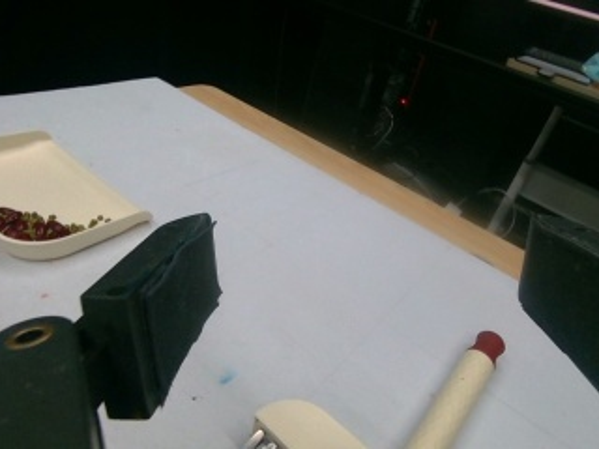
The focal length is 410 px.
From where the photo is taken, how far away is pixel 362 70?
1.537 m

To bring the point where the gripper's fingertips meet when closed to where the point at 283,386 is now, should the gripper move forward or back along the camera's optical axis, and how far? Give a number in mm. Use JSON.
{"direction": "forward", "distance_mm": 150}

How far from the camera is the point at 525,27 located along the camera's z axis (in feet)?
5.011

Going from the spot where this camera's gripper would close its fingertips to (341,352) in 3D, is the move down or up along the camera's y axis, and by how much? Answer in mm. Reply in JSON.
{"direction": "down", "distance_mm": 85}

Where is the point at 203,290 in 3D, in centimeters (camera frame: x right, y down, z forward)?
(-2.2, 1.5, 9.5)

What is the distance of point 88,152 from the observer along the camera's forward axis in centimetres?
44.8

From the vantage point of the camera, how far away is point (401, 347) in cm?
30.0

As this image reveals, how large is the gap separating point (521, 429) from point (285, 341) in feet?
0.555

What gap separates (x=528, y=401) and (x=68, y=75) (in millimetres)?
1360

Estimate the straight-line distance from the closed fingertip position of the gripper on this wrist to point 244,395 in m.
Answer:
0.181

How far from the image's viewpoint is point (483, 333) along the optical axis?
0.962 ft

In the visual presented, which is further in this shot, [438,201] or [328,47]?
[438,201]

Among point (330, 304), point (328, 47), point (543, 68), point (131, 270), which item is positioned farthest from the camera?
point (328, 47)

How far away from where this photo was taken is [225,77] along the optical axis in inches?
66.34

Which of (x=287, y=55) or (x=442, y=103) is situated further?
(x=442, y=103)

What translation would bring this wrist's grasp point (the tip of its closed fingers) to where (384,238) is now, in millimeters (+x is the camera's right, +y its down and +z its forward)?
(68, 8, 298)

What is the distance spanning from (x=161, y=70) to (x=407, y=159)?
4.069ft

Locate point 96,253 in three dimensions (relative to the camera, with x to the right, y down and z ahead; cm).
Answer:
(-15.7, 2.3, 33.2)

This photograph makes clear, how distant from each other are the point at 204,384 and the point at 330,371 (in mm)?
81

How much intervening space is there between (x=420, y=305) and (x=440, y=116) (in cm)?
172.8

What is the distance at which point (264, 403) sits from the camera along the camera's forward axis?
0.251 m

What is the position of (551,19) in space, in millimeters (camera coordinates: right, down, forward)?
(941, -769, 1432)

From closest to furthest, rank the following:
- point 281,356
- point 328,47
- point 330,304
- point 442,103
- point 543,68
point 281,356 → point 330,304 → point 543,68 → point 328,47 → point 442,103

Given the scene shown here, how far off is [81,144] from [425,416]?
0.429 meters

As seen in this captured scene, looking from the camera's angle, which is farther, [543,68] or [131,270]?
[543,68]

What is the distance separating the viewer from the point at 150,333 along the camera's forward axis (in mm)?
71

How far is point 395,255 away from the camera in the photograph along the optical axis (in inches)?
15.38
